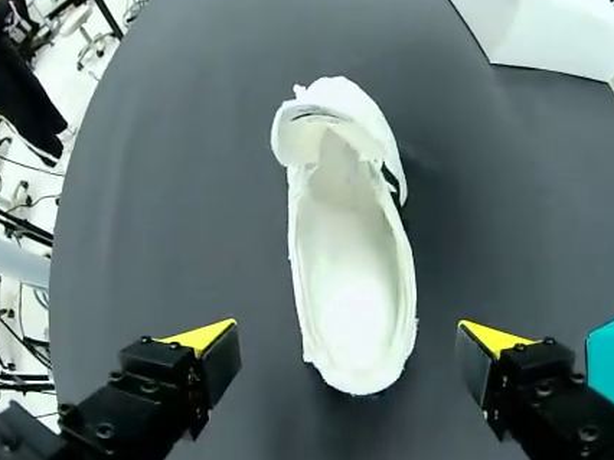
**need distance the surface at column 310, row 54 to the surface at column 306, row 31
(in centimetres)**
6.1

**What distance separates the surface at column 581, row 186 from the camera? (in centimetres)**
26.4

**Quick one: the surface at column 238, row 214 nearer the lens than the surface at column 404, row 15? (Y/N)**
Y

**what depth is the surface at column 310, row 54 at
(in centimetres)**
36.7

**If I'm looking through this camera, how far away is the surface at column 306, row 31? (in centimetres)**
38.7

